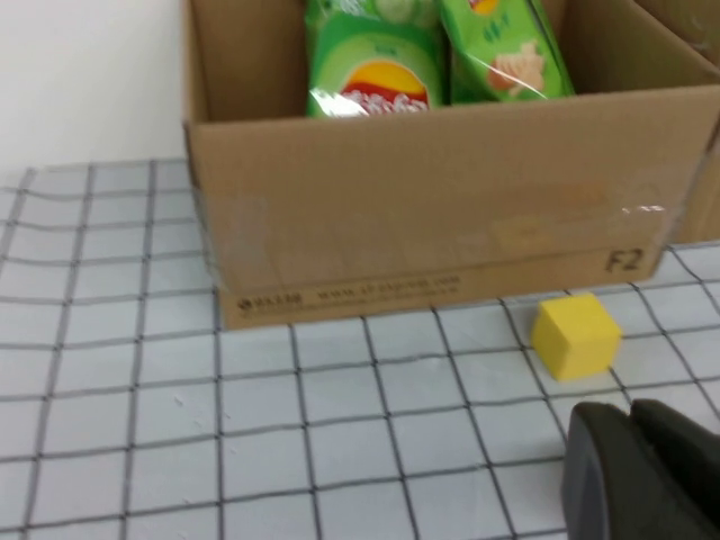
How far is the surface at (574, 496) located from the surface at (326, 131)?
273 mm
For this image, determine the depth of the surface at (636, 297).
494 mm
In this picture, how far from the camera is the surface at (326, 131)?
354 mm
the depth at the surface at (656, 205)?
448 mm
